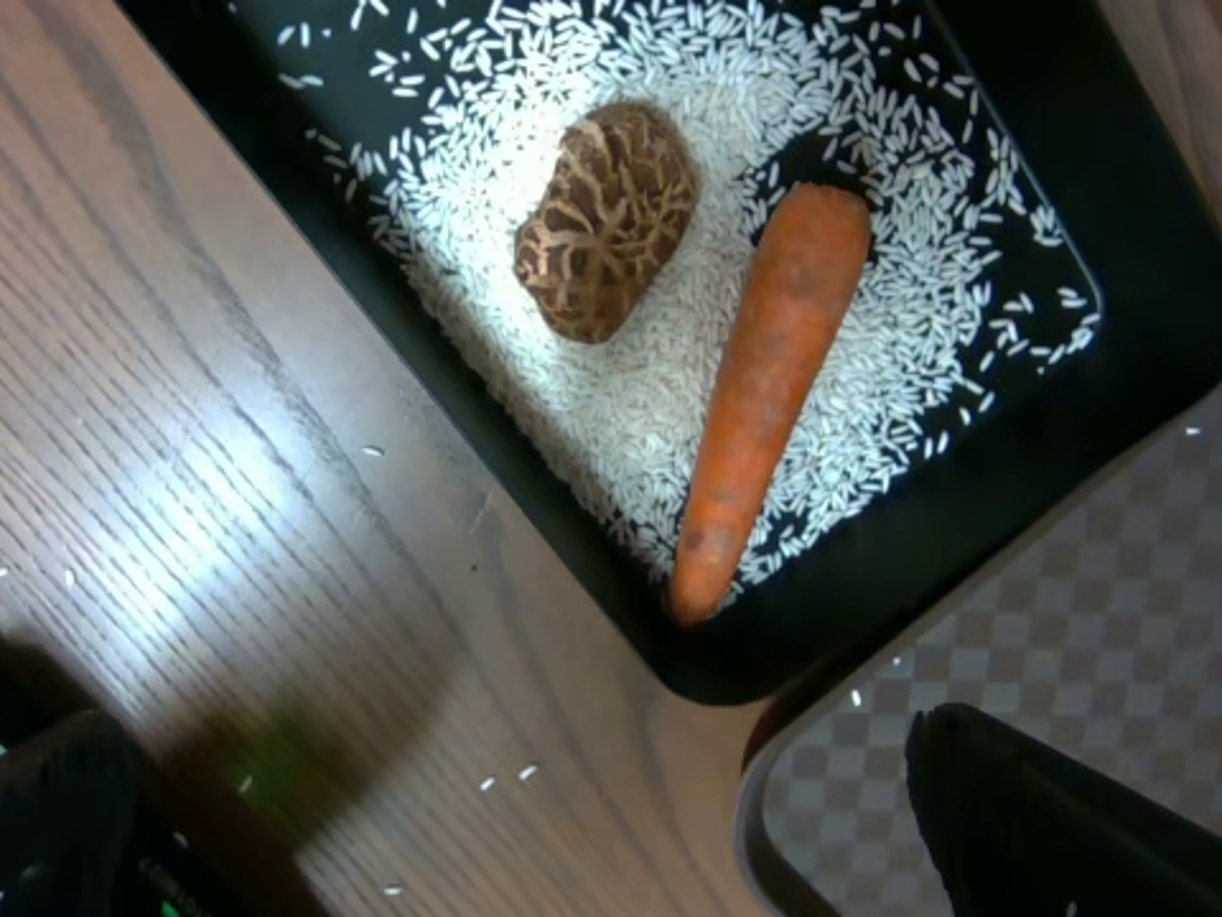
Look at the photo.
distance the black tray at pixel (808, 622) and the carrot at pixel (813, 245)
(in millimeters) A rough figure will do. Just the number. 117
Tell which is farther away: the black tray at pixel (808, 622) or the carrot at pixel (813, 245). black tray
Can you estimate how long the carrot at pixel (813, 245) is (millimeters)? A rough figure will do. Just the number. 136
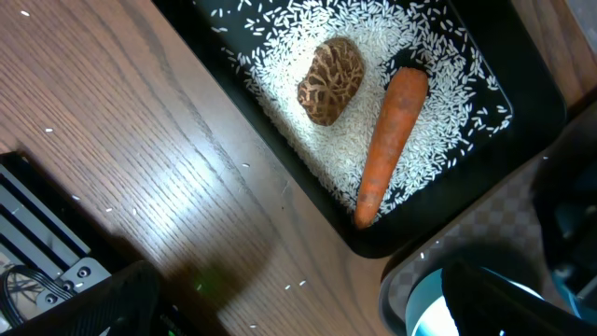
distance the black tray at pixel (405, 228) and the carrot at pixel (407, 90)
(in millimeters) A rough figure will do. Just the number. 117
Tell which is farther away: the black tray at pixel (405, 228) or the carrot at pixel (407, 90). black tray
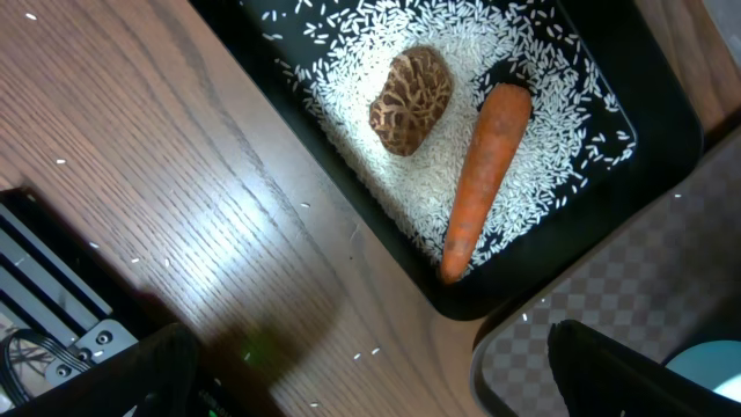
distance the black tray at pixel (608, 23) and the carrot at pixel (507, 105)
(in millimeters) A rough figure will do. Just the number. 76
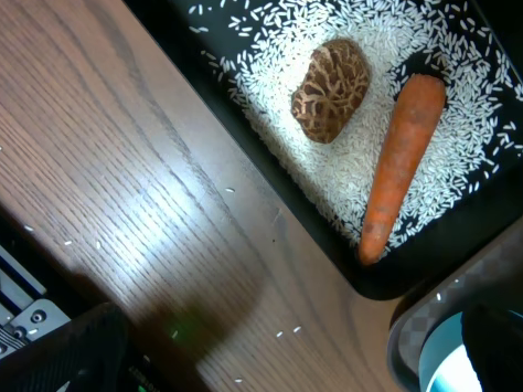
distance the black tray at pixel (418, 264) and the carrot at pixel (420, 99)
(in millimeters) A rough figure will do. Just the number. 118
